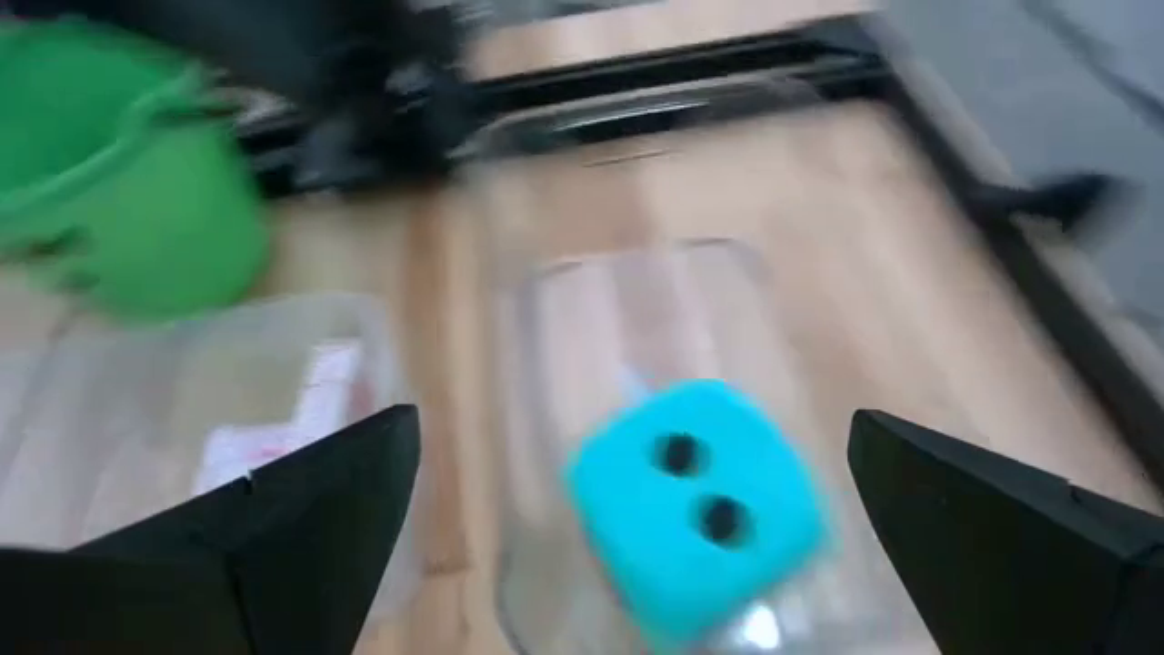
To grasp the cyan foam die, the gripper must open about 8.0 centimeters.
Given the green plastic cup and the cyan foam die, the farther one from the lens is the green plastic cup.
